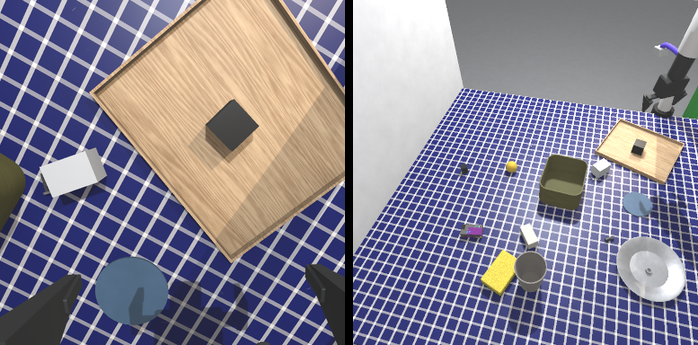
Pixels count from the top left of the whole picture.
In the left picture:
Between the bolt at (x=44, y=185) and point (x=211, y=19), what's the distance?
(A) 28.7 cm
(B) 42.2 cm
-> A
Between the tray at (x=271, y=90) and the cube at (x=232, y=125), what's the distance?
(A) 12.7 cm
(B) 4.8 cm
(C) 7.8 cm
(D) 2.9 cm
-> C
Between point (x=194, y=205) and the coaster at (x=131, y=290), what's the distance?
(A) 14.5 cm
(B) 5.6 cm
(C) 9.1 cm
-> A
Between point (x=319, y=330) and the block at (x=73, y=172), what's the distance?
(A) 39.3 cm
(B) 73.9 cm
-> A
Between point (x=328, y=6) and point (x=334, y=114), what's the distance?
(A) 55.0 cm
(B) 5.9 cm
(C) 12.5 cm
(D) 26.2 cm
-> C
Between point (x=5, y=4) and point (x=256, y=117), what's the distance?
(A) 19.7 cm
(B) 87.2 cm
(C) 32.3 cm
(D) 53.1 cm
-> C
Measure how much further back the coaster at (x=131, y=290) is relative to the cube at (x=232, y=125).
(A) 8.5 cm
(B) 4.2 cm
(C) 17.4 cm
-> A
